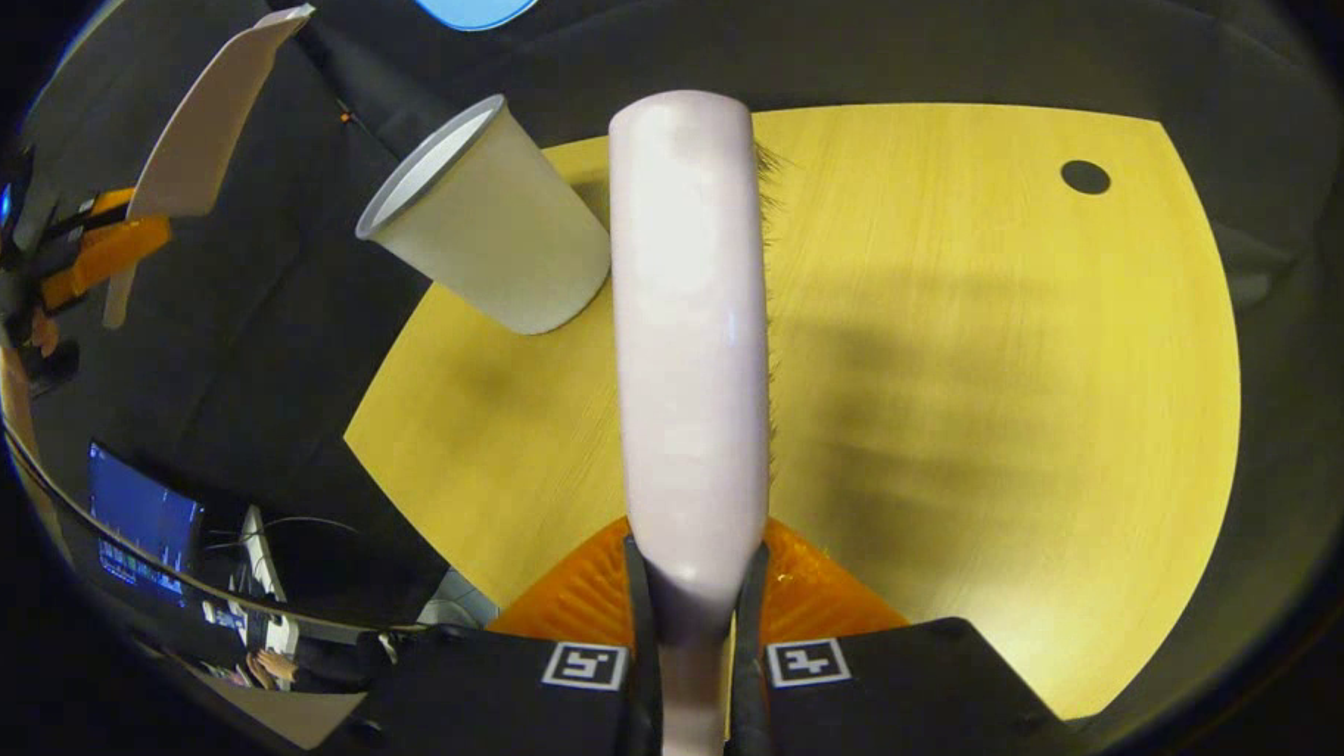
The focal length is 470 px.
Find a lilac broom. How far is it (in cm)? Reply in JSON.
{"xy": [691, 327], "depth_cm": 10.0}
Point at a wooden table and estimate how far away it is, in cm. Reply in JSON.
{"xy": [1001, 372], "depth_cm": 28.8}
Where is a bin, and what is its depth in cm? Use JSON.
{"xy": [485, 217], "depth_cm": 42.5}
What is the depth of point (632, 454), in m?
0.108
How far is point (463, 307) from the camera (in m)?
0.701
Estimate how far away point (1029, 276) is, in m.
0.308
